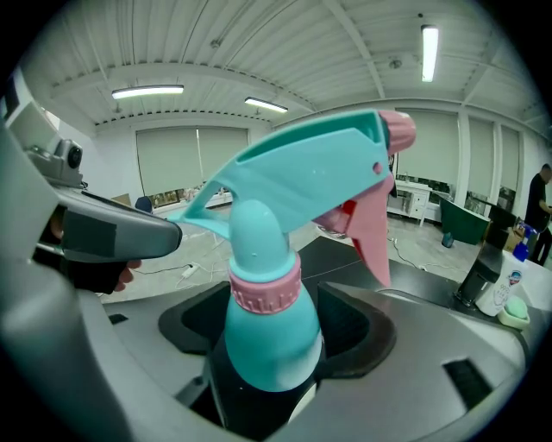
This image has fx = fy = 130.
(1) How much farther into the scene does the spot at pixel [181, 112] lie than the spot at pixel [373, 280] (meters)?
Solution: 2.22 metres
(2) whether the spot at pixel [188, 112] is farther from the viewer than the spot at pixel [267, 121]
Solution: No
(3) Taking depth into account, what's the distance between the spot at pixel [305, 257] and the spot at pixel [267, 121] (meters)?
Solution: 5.32 metres
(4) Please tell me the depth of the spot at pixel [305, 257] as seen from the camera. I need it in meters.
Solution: 0.30 metres
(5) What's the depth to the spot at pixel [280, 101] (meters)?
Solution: 2.65 metres
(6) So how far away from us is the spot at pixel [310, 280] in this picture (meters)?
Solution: 0.24 metres
